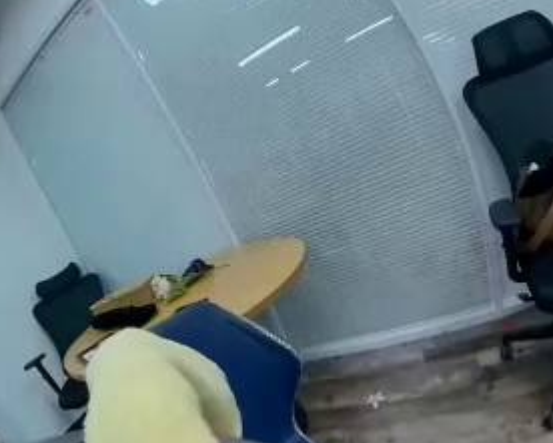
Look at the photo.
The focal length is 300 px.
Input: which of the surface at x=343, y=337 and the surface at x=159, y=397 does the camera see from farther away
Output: the surface at x=343, y=337
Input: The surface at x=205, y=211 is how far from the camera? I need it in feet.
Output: 4.9 ft
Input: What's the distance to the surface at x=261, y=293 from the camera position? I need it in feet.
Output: 2.5 ft
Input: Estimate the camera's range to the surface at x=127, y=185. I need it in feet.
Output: 5.0 ft
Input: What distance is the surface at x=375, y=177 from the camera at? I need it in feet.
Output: 4.3 ft
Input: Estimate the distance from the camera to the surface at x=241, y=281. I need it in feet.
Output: 3.0 ft
